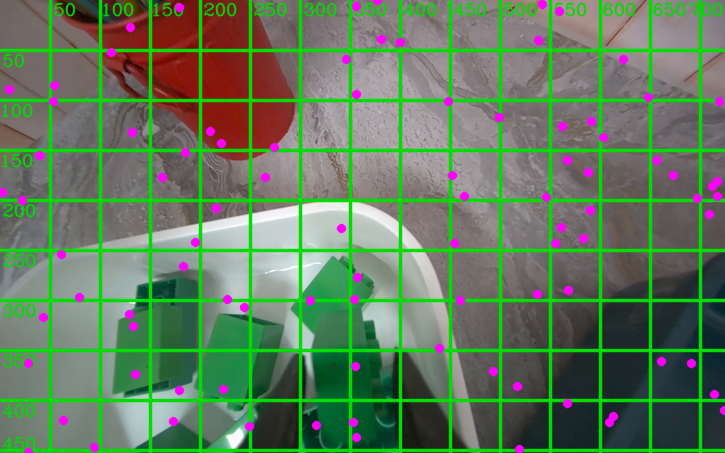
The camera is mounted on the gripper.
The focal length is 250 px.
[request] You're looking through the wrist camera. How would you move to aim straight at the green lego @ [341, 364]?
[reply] 1 mm to the left and 13 mm up.
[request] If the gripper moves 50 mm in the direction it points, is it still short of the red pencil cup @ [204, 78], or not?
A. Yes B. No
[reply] A.
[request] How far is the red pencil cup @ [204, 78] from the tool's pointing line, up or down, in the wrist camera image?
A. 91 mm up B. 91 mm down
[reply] A.
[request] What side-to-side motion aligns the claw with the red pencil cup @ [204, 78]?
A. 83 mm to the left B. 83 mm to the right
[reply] A.
